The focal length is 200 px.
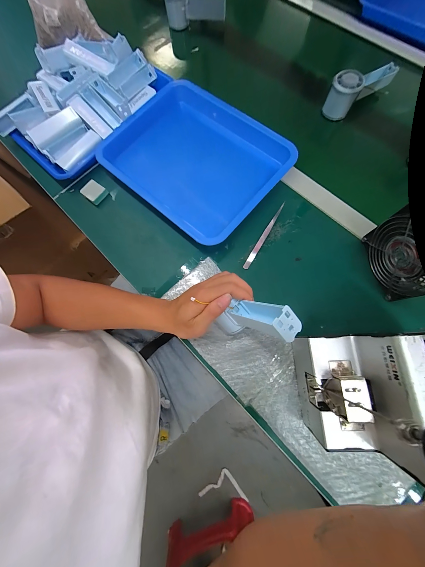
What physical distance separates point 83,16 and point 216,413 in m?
1.399

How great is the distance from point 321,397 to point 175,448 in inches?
41.05

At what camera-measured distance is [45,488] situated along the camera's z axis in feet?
0.554

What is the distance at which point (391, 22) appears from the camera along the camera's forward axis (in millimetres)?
513

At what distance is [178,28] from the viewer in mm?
542

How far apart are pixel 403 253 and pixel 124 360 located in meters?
0.469

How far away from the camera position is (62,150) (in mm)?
420

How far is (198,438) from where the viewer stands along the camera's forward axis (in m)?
0.989

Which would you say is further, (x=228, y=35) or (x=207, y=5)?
(x=228, y=35)

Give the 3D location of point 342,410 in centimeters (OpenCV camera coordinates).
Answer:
(14.3, 13.9, 22.4)

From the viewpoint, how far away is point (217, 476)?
0.898 m

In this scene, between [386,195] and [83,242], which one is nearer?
[386,195]

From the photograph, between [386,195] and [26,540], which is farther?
[386,195]

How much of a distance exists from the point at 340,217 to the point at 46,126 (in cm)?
61.1

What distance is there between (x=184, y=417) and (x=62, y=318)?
0.335 metres

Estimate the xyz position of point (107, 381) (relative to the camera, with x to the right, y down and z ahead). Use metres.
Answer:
(-0.159, 0.148, 0.308)

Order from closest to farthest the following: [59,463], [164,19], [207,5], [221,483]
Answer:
[59,463] < [207,5] < [164,19] < [221,483]

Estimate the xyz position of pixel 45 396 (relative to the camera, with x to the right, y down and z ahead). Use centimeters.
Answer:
(-17.1, 11.5, 20.9)

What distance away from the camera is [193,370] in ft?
1.530

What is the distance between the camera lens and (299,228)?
14.95 inches

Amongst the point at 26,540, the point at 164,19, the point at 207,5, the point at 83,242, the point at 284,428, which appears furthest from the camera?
the point at 83,242

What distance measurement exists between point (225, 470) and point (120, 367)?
2.964ft

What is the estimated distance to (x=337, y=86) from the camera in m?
0.396
